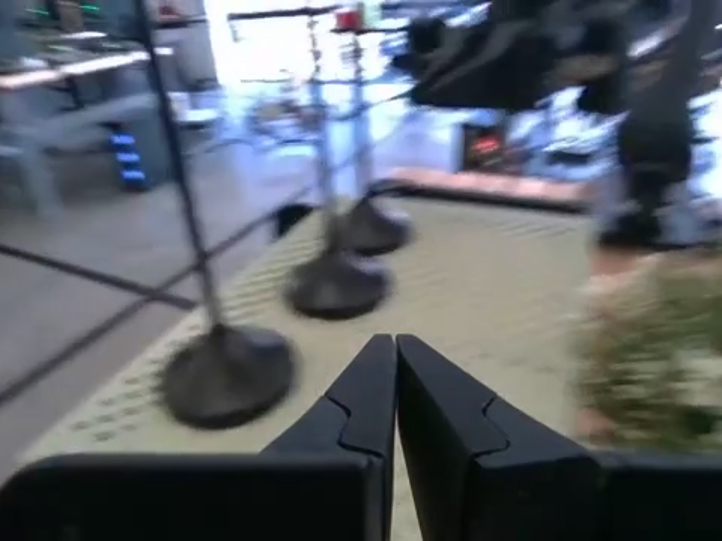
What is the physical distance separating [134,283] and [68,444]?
2.406m

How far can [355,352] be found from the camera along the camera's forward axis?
27.5 centimetres

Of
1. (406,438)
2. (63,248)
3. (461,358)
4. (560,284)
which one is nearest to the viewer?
(406,438)

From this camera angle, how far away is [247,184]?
140.44 inches

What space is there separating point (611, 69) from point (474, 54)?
3.35 inches

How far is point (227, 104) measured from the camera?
4.335 meters

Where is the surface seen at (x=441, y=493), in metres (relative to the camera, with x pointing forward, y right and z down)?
(0.069, 0.012, 0.032)

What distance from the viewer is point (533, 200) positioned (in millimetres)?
717

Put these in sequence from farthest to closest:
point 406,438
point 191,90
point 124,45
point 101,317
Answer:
point 191,90 → point 124,45 → point 101,317 → point 406,438

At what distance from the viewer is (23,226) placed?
3.161m

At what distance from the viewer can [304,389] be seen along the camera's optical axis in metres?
0.250

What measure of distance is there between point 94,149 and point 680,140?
4.488 metres

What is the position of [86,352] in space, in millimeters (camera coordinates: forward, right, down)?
(1942, -1114, 333)

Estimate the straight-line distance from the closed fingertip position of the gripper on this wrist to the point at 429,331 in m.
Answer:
0.183

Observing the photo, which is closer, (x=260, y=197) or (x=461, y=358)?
(x=461, y=358)

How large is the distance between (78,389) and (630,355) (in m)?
1.956

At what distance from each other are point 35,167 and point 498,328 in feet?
12.175

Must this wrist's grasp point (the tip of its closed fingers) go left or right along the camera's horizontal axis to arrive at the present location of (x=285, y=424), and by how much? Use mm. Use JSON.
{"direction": "left", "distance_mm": 44}

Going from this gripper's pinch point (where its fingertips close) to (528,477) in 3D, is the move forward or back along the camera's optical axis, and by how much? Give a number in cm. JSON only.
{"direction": "back", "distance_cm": 6.7}

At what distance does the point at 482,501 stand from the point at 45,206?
3.875 m

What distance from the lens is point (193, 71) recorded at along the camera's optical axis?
446.2 cm

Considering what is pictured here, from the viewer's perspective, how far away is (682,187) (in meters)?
0.603

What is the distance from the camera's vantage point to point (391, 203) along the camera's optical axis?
0.454m

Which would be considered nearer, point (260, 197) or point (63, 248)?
point (63, 248)

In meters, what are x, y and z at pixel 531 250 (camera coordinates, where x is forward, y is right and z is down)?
(0.365, 0.127, -0.015)

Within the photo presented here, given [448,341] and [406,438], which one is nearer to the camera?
[406,438]

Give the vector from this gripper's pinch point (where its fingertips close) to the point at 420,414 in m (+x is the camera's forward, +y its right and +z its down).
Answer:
(-0.031, 0.001, 0.003)
